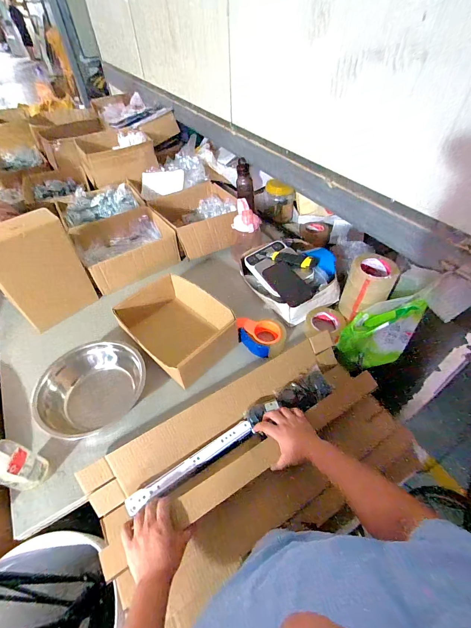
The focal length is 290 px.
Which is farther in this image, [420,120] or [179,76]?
[179,76]

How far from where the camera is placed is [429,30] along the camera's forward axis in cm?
51.2

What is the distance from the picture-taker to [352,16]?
0.599 metres

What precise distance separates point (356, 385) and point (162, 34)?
166.5cm

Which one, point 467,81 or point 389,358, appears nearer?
point 467,81

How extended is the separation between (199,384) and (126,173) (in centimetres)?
109.7

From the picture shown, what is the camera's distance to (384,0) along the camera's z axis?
544 mm

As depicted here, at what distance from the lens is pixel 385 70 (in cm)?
59.7

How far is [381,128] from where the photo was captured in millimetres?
669

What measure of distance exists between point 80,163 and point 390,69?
1.250 meters

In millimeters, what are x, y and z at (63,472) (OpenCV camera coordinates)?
(-368, 341, 624)

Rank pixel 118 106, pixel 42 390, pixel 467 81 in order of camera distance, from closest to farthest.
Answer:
pixel 467 81
pixel 42 390
pixel 118 106

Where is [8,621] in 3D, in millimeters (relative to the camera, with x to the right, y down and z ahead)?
(-465, 630, 595)

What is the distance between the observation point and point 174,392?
2.402ft

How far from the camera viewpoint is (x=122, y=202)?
124.0 cm

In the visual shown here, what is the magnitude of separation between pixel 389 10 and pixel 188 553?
1.105m

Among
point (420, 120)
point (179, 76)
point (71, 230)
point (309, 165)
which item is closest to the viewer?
point (420, 120)

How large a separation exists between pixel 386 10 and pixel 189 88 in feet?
3.220

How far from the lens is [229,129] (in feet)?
3.686

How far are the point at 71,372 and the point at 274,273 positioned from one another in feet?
2.012

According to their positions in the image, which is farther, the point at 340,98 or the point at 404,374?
the point at 404,374

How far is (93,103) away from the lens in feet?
6.068

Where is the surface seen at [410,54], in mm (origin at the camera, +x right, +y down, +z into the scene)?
(330, -491, 551)
